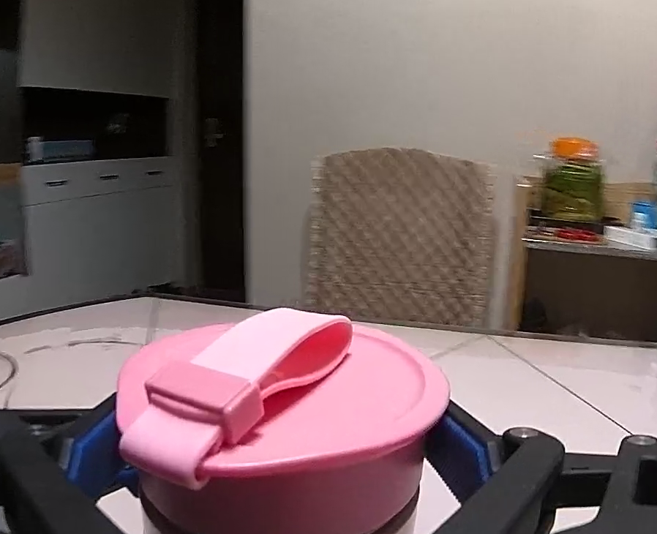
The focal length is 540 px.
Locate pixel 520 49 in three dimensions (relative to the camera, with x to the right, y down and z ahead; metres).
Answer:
(0.475, -0.526, 1.196)

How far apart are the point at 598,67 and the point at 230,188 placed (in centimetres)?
232.7

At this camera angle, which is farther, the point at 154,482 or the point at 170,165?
the point at 170,165

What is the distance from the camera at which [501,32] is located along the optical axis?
120.3 cm

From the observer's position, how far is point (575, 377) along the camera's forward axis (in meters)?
0.472

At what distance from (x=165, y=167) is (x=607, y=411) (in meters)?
2.920

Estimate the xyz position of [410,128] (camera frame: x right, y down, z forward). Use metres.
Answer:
(0.209, -0.345, 1.324)

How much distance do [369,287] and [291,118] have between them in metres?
0.511

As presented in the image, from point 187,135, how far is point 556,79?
2385 mm

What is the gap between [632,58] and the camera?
110.4cm

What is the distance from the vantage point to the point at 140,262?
281.8 cm

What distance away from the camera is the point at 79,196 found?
2349mm

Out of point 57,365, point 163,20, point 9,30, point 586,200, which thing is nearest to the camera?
point 57,365

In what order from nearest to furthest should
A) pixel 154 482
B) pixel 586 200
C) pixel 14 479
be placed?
pixel 14 479 → pixel 154 482 → pixel 586 200

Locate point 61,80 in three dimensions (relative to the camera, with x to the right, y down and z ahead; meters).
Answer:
(-1.202, -0.862, 2.169)

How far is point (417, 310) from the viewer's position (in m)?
1.224

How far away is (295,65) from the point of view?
138.8cm

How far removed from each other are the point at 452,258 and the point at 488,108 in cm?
38.7

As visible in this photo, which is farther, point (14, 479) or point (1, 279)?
point (1, 279)

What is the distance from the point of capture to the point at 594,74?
1146mm

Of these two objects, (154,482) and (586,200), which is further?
(586,200)

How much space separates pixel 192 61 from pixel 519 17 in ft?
7.614

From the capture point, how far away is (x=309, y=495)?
3.98 inches
